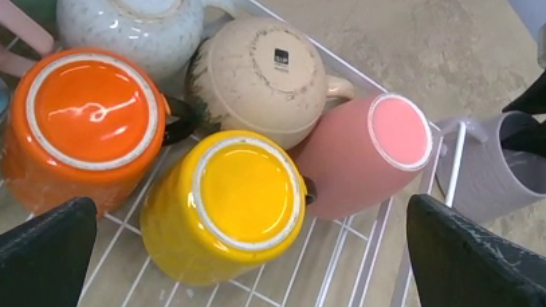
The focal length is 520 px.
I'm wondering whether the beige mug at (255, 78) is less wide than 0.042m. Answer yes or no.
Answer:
No.
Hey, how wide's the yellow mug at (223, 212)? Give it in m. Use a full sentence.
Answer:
The span of the yellow mug at (223, 212) from edge to edge is 0.076m.
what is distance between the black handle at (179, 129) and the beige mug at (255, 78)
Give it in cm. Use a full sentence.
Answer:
Between the black handle at (179, 129) and the beige mug at (255, 78), the distance is 7.5cm.
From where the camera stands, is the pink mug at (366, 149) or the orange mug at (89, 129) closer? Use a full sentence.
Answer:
When the pink mug at (366, 149) and the orange mug at (89, 129) are compared by distance to the camera, the closer is the orange mug.
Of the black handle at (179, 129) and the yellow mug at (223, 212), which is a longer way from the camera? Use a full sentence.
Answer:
Checking the black handle at (179, 129) against the yellow mug at (223, 212), the farther from the camera turns out to be the black handle.
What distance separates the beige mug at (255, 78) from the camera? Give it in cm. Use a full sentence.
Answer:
From the lens, the beige mug at (255, 78) is about 33.9cm away.
